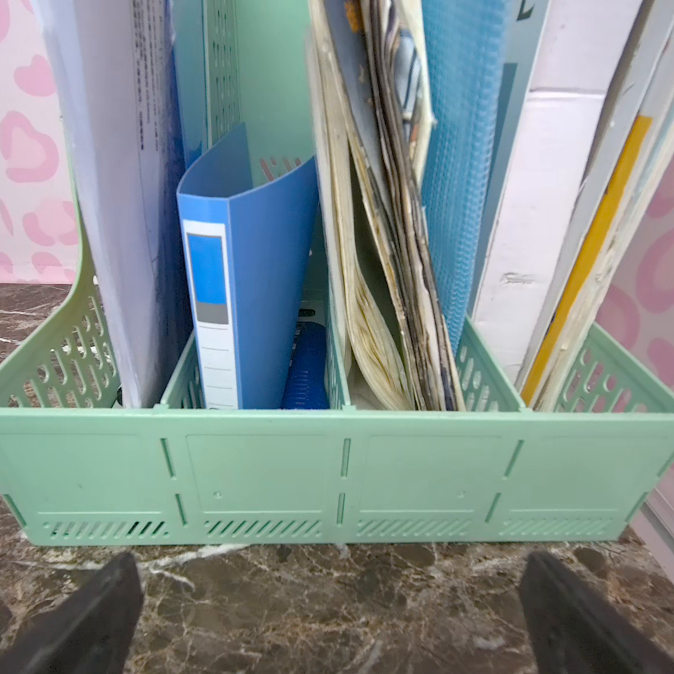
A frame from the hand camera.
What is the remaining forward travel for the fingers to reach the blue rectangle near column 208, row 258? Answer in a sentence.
Counting only the direction the gripper points, the blue rectangle near column 208, row 258 is ahead of the jaw tips by 9 centimeters.
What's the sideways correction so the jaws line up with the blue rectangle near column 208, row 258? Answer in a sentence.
Relative to the jaws, the side-to-side position of the blue rectangle near column 208, row 258 is 5 centimeters left.
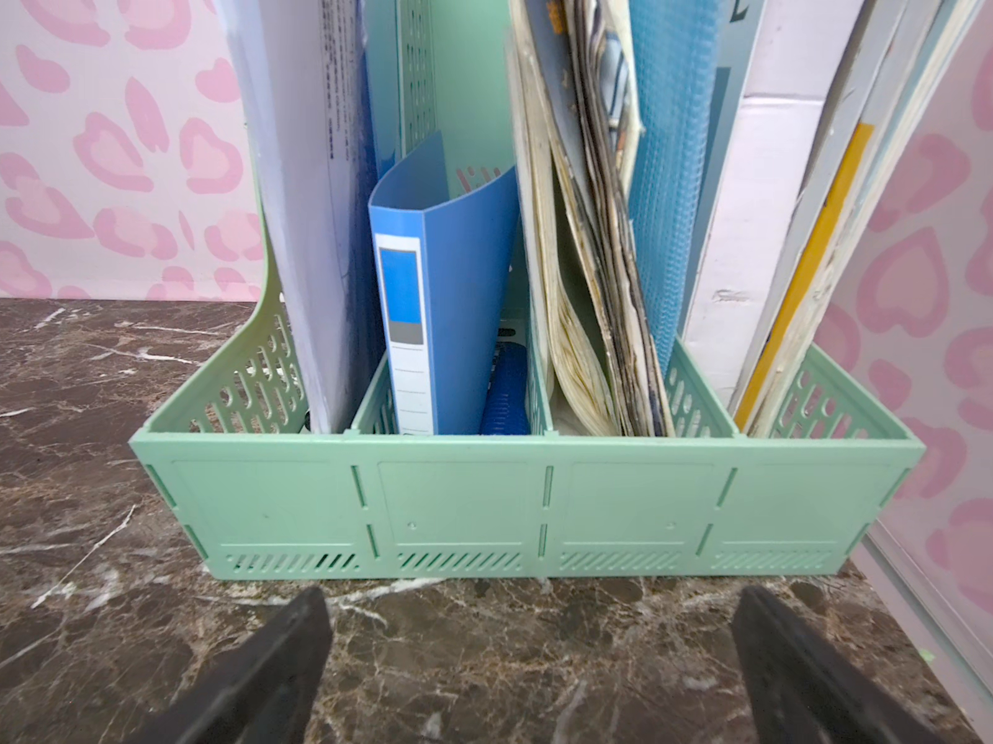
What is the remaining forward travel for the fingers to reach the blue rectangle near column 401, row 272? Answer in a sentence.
Counting only the direction the gripper points, the blue rectangle near column 401, row 272 is ahead of the jaw tips by 9 centimeters.
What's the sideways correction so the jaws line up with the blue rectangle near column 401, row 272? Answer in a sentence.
Relative to the jaws, the side-to-side position of the blue rectangle near column 401, row 272 is 5 centimeters left.
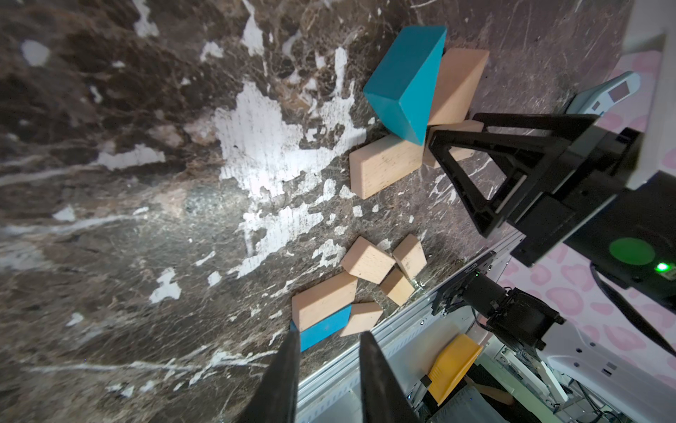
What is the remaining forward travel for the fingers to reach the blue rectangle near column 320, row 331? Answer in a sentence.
Counting only the direction the gripper points, the blue rectangle near column 320, row 331 is ahead of the jaw tips by 9 centimeters.
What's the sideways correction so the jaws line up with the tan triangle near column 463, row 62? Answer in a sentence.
Relative to the jaws, the side-to-side position of the tan triangle near column 463, row 62 is 9 centimeters right.
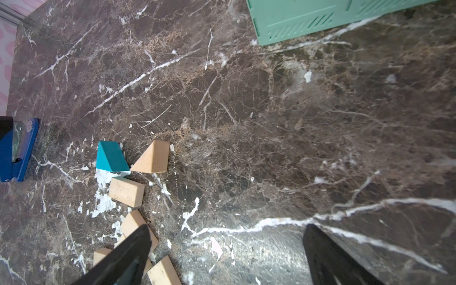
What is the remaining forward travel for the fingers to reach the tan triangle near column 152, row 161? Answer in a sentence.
Counting only the direction the gripper points, the tan triangle near column 152, row 161 is ahead of the jaw tips by 11 centimeters.
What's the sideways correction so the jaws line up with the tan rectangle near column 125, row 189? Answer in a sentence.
Relative to the jaws, the side-to-side position of the tan rectangle near column 125, row 189 is 15 centimeters left.
